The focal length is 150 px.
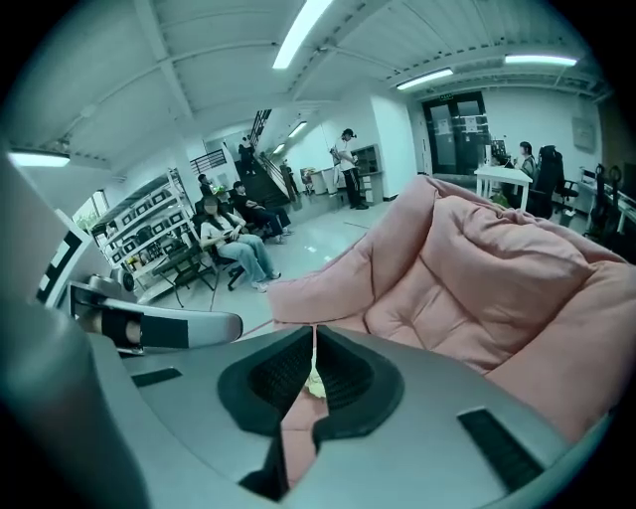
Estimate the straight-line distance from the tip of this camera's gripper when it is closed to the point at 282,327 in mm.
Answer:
517

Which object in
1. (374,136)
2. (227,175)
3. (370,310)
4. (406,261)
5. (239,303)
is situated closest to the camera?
(406,261)

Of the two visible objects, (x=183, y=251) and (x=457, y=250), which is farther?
(x=183, y=251)

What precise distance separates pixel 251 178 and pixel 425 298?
532.2 centimetres

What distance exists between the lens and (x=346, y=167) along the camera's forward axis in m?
2.798

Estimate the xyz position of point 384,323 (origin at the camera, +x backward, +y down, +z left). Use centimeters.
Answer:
(-41.5, 22.6, -20.5)

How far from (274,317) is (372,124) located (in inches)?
145.58

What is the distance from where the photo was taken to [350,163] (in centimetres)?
276.0

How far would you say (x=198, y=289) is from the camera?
190.1cm

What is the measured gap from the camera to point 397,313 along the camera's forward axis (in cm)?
39.7

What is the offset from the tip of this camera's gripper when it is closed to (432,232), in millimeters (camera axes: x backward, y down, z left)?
(-223, -100, -303)

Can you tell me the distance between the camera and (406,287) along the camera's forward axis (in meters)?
0.388

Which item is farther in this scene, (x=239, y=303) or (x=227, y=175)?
(x=227, y=175)

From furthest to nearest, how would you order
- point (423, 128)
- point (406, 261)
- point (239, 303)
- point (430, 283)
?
point (423, 128)
point (239, 303)
point (406, 261)
point (430, 283)

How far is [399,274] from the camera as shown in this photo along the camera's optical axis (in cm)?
42.3

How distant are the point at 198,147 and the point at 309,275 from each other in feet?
20.678

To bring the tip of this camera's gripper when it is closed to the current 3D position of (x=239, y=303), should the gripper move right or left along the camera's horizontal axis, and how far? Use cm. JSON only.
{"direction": "left", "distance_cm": 82.2}

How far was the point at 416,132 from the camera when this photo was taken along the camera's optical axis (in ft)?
9.584

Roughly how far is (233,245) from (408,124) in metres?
4.606

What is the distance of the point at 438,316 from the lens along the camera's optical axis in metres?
0.283

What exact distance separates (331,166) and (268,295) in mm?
4302

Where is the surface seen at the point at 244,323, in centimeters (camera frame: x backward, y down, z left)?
(-119.7, 65.9, 65.1)

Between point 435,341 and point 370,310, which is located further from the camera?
point 370,310

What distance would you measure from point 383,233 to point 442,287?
23.0 cm

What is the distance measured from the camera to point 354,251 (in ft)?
1.676

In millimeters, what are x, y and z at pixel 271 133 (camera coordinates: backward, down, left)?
(-4143, -3868, 1513)

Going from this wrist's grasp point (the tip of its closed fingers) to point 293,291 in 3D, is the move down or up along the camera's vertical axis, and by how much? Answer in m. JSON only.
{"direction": "down", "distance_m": 0.095}
